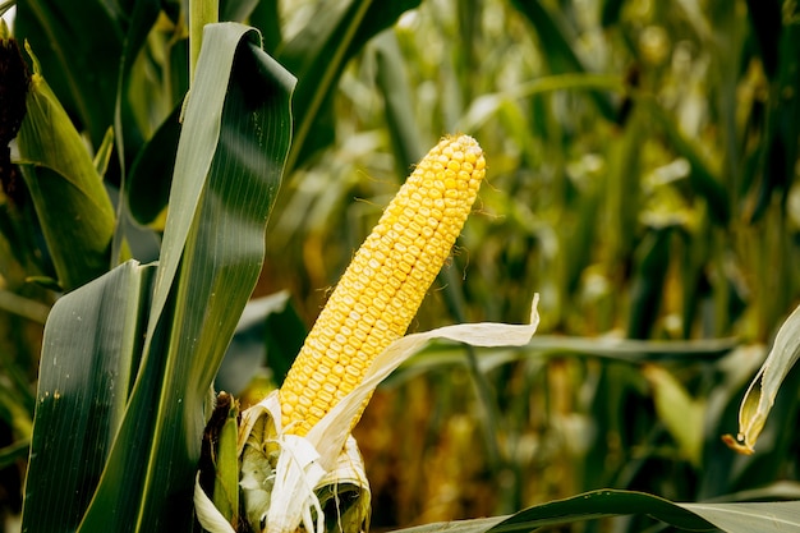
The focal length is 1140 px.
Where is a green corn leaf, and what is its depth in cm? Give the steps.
Position in the image: (82, 394)
Edges: (44, 529), (123, 263)
Size in pixels = sqrt((123 - 44)^2 + (529 - 263)^2) = 277 px
Actual size: about 13.4 cm
Depth = focal length * actual size / size in pixels = 1140 * 13.4 / 277 = 55.1 cm
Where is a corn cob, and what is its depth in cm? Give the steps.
Position in the image: (384, 281)
Edges: (289, 432), (473, 141)
Size in pixels = sqrt((473 - 289)^2 + (432 - 141)^2) = 344 px
Actual size: about 17.4 cm
Depth = focal length * actual size / size in pixels = 1140 * 17.4 / 344 = 57.7 cm
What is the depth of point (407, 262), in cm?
57.0
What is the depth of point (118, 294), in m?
0.560
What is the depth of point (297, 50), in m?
0.750
